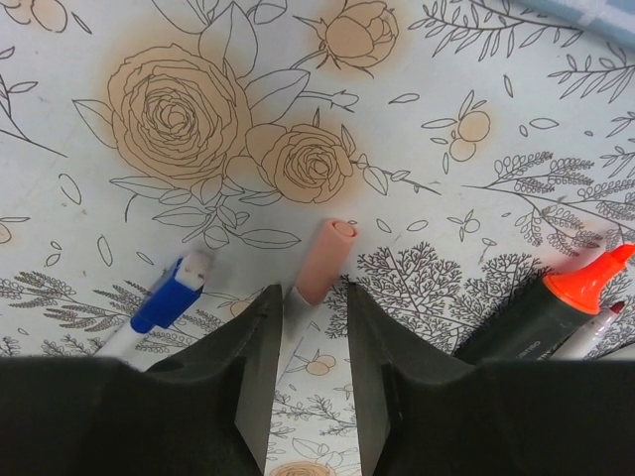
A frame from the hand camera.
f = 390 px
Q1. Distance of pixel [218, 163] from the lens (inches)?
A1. 4.7 in

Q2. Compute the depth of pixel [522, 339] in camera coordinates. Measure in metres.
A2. 0.155 m

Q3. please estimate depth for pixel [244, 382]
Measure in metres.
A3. 0.070 m

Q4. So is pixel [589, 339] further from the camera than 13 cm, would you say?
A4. yes

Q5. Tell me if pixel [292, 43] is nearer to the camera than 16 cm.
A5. yes

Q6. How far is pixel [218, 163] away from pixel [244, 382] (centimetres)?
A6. 7.3 cm

